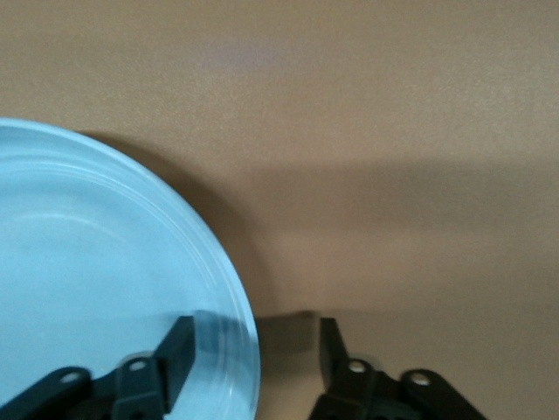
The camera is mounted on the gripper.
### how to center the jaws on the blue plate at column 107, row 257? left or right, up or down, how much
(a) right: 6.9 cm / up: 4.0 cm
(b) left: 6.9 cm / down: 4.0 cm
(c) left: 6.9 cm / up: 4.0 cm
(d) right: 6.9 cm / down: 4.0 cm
(c) left: 6.9 cm / up: 4.0 cm

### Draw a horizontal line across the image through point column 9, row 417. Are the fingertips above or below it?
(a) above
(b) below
(a) above

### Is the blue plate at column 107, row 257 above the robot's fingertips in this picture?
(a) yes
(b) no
(a) yes

